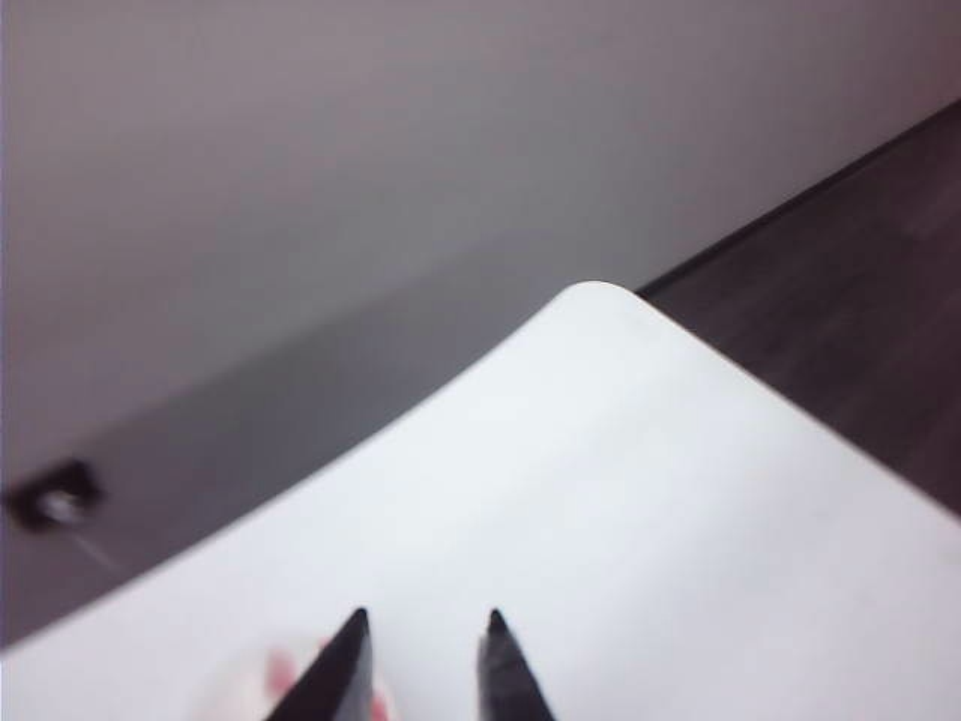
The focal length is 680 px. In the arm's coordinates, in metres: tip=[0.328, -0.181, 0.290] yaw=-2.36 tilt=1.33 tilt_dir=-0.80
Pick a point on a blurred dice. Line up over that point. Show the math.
Blurred dice: pixel (248, 688)
Spot straight below the gripper: below the picture
Error right in the picture ≈ -0.118 m
Error up in the picture ≈ 0.118 m
Picture right, in the arm's axes = (cos(yaw), sin(yaw)) = (cos(-2.36), sin(-2.36)) = (-0.710, -0.704)
Picture up, in the arm's axes = (-sin(yaw), cos(yaw)) = (0.704, -0.710)
Move = error right × picture right + error up × picture up = -0.118 × (-0.710, -0.704) + 0.118 × (0.704, -0.710) = (0.167, -0.001) m
New position = tip + move = (0.328, -0.181) + (0.167, -0.001) = (0.495, -0.182) m
Distance to move = √(0.167² + (-0.001)²) = 0.167 m
Lined up to begin with (within 0.02 m)? 0.167 ≥ 0.02, so no
